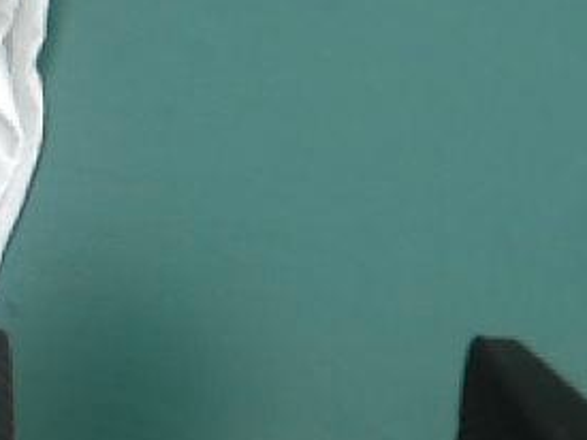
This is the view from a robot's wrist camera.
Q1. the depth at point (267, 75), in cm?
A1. 35.1

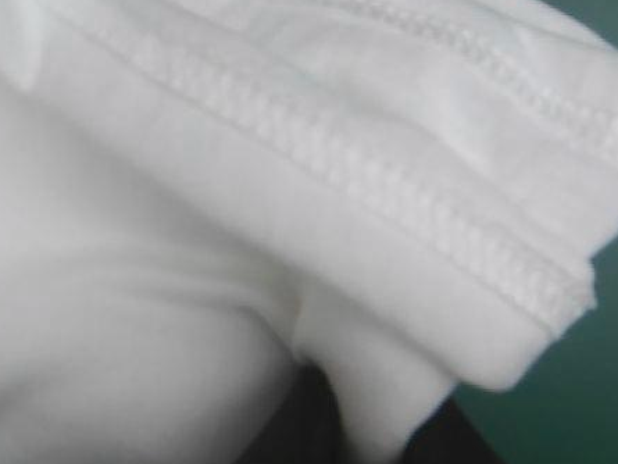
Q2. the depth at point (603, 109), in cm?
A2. 11.4

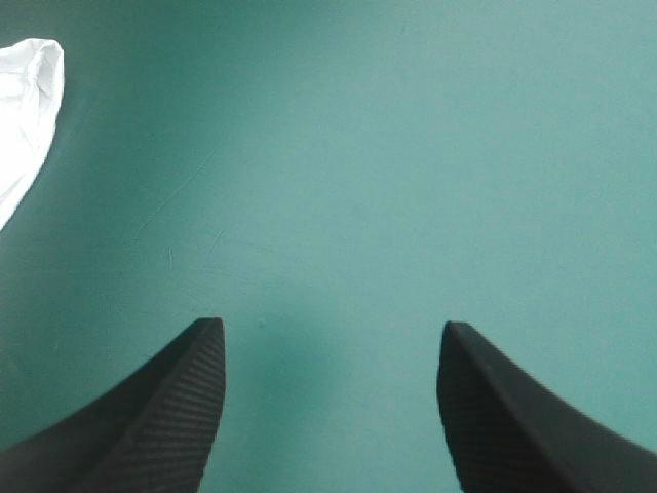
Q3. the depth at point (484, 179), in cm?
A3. 37.1

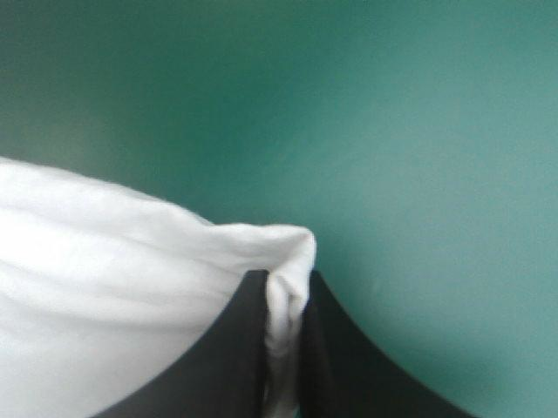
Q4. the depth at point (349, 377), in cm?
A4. 7.1

